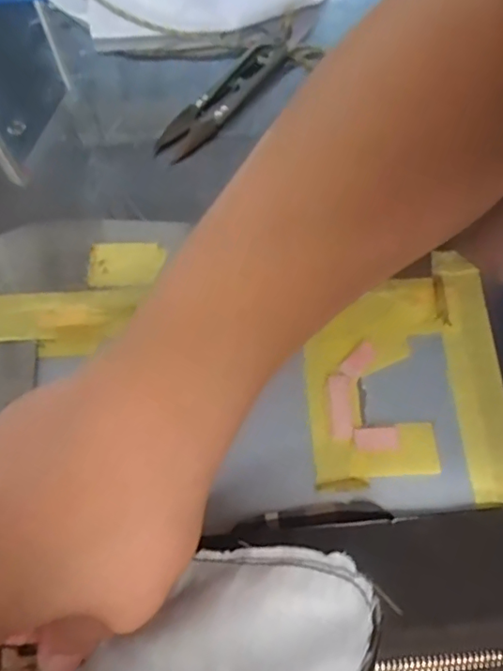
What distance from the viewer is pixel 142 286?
0.922 feet

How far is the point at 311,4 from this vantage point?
342 millimetres

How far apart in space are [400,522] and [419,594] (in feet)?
0.100

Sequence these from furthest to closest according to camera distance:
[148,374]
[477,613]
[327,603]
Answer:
1. [477,613]
2. [148,374]
3. [327,603]

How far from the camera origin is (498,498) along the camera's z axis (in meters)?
0.247

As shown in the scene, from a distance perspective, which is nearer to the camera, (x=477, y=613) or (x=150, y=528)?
(x=150, y=528)

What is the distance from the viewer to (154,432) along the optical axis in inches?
6.77

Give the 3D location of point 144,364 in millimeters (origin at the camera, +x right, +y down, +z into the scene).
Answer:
(-35, 10, 177)

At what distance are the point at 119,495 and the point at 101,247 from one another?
160 mm

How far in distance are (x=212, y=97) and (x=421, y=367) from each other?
197mm

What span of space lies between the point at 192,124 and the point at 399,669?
294 mm

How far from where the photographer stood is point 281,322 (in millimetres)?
189

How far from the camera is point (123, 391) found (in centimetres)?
17.4

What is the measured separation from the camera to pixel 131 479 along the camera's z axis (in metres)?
0.166

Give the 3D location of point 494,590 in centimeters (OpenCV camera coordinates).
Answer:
(10.5, 11.1, 23.2)

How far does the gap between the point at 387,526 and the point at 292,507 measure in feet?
0.139

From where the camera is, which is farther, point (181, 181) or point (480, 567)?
point (181, 181)

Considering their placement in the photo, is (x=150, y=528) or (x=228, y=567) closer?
(x=150, y=528)

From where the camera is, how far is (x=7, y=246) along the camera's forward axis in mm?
290

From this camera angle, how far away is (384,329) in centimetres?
27.7

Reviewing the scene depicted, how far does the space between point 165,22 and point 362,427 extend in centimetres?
26.5

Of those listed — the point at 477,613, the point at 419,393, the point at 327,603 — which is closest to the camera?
the point at 327,603

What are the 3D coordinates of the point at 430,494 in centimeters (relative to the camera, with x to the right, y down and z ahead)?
(8.3, 7.3, 24.8)
